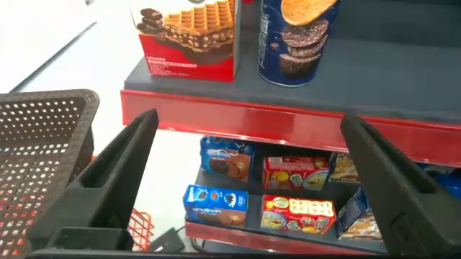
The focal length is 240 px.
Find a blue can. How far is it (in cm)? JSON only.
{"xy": [295, 25], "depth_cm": 19.9}
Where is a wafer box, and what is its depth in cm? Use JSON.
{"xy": [188, 29], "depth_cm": 21.0}
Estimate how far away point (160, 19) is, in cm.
20.7
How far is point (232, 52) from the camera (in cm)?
22.2
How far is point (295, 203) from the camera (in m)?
0.480
